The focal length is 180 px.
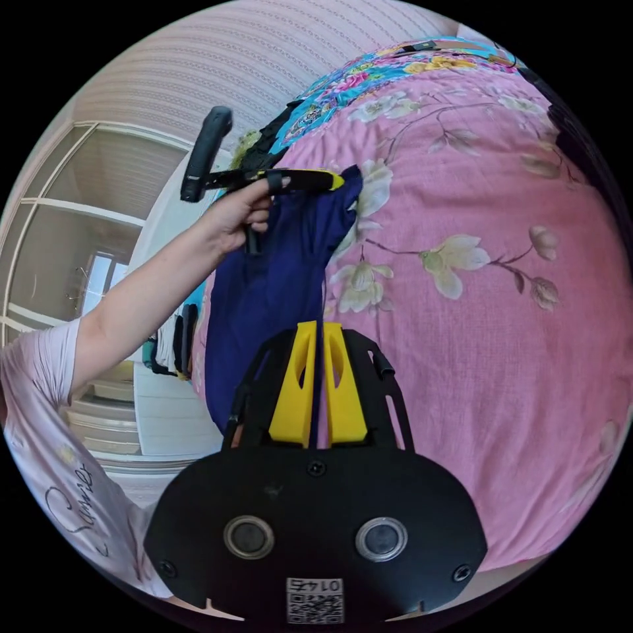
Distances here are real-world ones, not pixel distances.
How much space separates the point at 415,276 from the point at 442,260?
2.6 cm

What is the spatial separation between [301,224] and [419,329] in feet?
0.773

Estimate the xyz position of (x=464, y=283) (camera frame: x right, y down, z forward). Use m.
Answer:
(0.111, -0.030, 0.110)

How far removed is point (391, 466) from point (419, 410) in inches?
3.95

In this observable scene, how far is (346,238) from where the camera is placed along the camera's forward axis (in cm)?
21.1

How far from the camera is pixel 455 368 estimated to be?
0.108 m

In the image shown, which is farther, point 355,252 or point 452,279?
point 355,252

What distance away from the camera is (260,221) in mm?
219

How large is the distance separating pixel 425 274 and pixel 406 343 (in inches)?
2.32

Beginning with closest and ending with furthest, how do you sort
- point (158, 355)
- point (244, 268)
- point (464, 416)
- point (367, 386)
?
1. point (367, 386)
2. point (464, 416)
3. point (244, 268)
4. point (158, 355)

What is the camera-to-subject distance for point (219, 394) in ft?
1.313

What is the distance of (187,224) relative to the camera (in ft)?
3.468

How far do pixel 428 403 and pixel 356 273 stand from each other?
139mm

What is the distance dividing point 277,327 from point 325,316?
0.312 feet

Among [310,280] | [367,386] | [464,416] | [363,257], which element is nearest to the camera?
[367,386]

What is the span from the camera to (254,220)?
0.214 m

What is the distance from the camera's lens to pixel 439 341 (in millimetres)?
118

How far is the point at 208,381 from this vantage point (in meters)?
0.458

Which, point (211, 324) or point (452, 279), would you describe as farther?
point (211, 324)

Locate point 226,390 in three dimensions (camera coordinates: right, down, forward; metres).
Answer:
(-0.204, 0.151, 0.377)

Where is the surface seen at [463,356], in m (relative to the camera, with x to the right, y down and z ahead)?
(0.104, 0.023, 0.105)

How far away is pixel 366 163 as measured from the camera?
200mm

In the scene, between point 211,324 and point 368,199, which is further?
point 211,324
